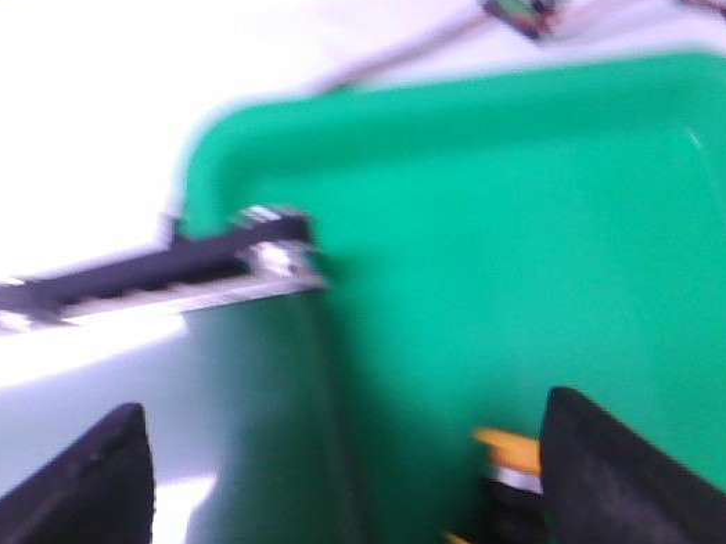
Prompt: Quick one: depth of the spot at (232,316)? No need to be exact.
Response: That's 21 centimeters.

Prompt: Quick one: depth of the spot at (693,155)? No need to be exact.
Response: That's 32 centimeters.

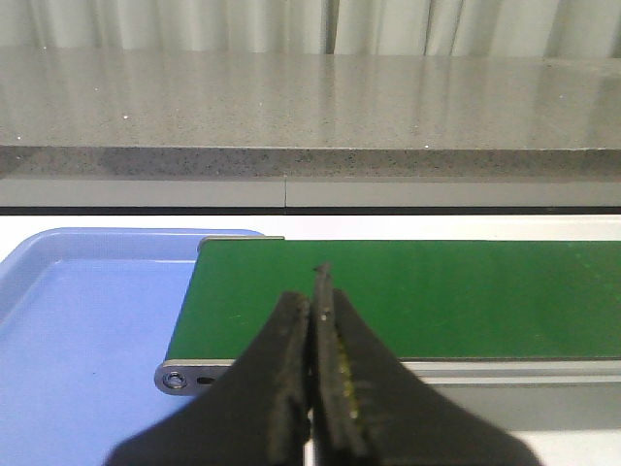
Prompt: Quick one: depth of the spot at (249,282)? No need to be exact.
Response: That's 39 centimeters.

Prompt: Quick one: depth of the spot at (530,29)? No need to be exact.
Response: That's 108 centimeters.

